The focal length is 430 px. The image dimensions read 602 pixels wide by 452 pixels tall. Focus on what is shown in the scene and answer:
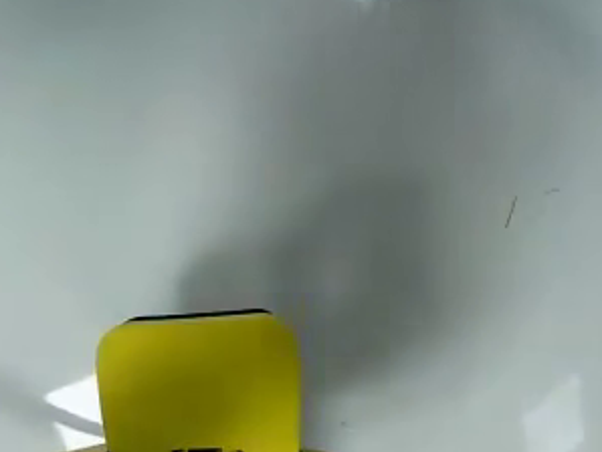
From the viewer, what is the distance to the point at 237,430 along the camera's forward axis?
86 mm

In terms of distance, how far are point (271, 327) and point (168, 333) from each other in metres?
0.023

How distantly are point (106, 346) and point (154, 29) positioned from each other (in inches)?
5.62

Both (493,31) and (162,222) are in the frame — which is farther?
(493,31)

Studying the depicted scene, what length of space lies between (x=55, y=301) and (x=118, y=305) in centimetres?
2.7

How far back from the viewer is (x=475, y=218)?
181mm

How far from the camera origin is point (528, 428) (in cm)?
17.7

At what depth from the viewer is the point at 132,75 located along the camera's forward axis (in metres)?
0.162

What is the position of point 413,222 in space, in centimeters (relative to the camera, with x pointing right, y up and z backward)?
(4.7, 0.2, -17.5)

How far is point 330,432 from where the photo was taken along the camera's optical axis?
159 mm

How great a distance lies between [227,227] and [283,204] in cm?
2.4

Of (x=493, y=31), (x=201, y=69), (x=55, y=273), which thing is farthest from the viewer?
(x=493, y=31)

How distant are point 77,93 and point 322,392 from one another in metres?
0.160

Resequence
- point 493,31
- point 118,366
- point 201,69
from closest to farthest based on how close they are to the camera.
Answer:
point 118,366, point 201,69, point 493,31

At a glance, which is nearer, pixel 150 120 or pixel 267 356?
pixel 267 356

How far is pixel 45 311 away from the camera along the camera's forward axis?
0.144m

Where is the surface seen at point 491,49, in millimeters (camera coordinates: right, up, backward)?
(105, 93, -196)

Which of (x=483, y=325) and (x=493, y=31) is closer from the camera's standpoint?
(x=483, y=325)

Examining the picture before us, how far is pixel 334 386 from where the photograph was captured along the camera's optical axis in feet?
0.531

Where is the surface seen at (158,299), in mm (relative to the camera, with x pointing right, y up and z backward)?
(-54, -28, -153)

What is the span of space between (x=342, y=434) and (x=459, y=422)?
0.188 ft

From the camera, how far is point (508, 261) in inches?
7.19

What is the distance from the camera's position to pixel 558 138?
19.8 cm
